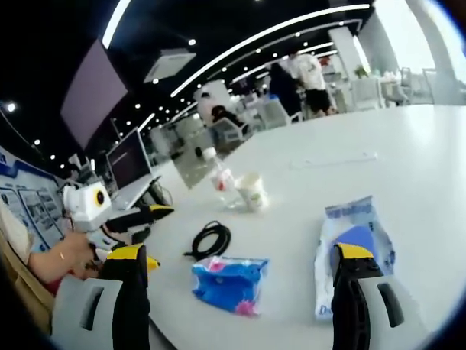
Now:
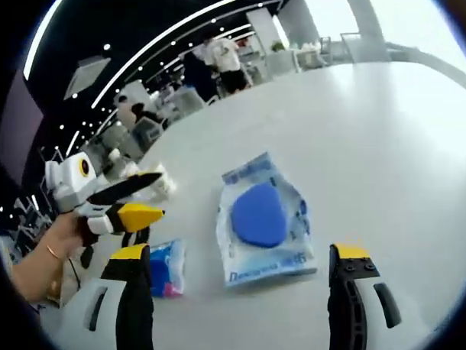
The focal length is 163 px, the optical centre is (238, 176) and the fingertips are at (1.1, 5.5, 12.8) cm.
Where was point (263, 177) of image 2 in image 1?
[363, 220]
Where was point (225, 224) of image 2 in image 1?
[324, 258]
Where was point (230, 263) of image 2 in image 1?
[324, 297]
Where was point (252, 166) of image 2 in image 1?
[356, 206]
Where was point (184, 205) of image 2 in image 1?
[275, 224]
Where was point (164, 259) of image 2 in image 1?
[250, 276]
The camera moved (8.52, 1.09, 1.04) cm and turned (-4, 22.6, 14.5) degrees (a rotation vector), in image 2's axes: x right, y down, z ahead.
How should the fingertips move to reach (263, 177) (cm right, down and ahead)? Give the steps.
Match in image 1: (363, 220)
Lens distortion: too large to triangulate
Depth by eye ≈ 27.6 cm
Right of the camera = (x − centre x) × depth / focal length = (263 − 238) × 27.6 / 163 = 4.2 cm
Down from the camera = (y − centre y) × depth / focal length = (177 − 176) × 27.6 / 163 = 0.2 cm
From the fingertips = (right, down, depth) − fingertips = (4.2, 0.2, 27.6) − (1.1, 5.5, 12.8) = (3.1, -5.3, 14.8) cm
Between the fingers? no
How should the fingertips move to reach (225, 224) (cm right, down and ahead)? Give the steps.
Match in image 1: (324, 258)
Lens distortion: too large to triangulate
Depth by eye ≈ 23.3 cm
Right of the camera = (x − centre x) × depth / focal length = (225 − 238) × 23.3 / 163 = -1.9 cm
Down from the camera = (y − centre y) × depth / focal length = (224 − 176) × 23.3 / 163 = 6.9 cm
From the fingertips = (right, down, depth) − fingertips = (-1.9, 6.9, 23.3) − (1.1, 5.5, 12.8) = (-3.0, 1.4, 10.5) cm
Between the fingers? no
